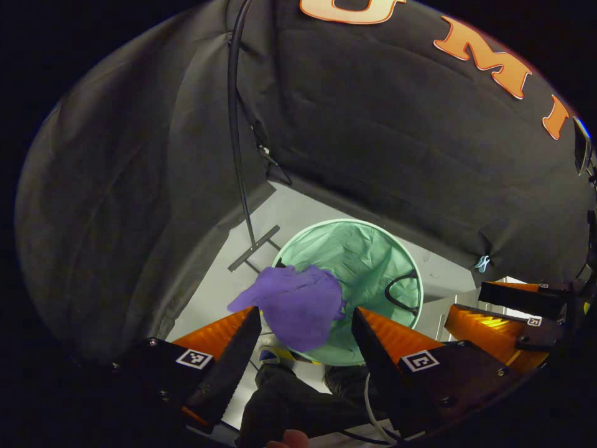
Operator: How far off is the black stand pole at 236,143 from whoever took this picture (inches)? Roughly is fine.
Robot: Depth: 16 inches.
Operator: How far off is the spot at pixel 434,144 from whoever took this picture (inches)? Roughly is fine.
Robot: Depth: 19 inches.
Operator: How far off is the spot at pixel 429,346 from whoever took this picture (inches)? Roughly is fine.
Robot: Depth: 3 inches.
